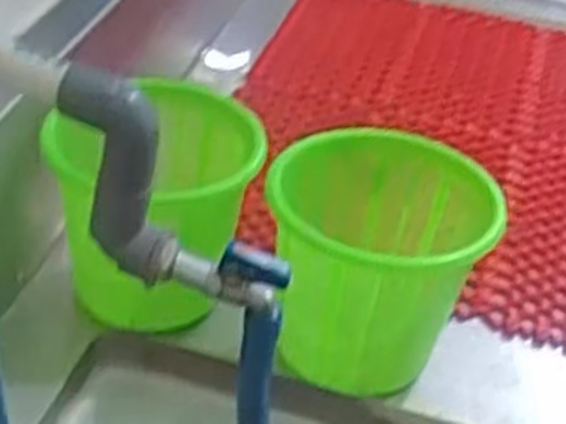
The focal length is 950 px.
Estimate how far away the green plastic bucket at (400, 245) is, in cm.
70.7
